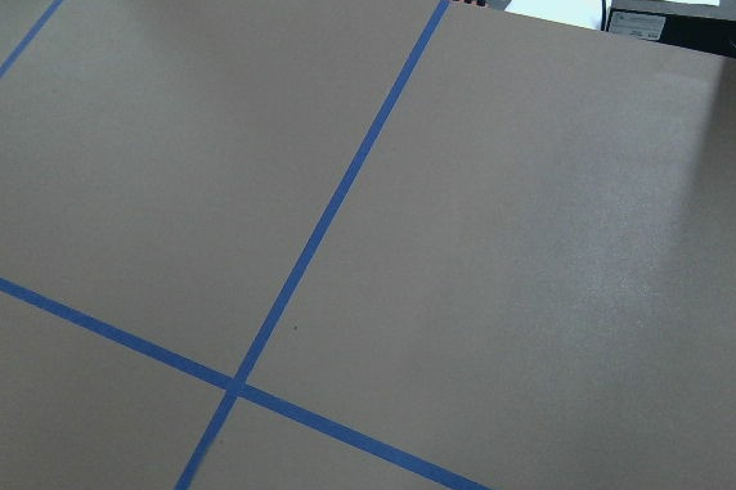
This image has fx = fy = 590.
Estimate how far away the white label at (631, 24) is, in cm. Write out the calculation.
True size ≈ 4.9 cm
Edges: (611, 22), (662, 28)
Size in the image = √((662 - 611)² + (28 - 22)²) = 51 px
Depth = focal length × true size / size in the image = 590 × 4.9 / 51 = 56.7 cm
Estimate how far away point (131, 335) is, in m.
0.464
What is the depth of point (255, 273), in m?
0.471
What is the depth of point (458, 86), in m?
0.518
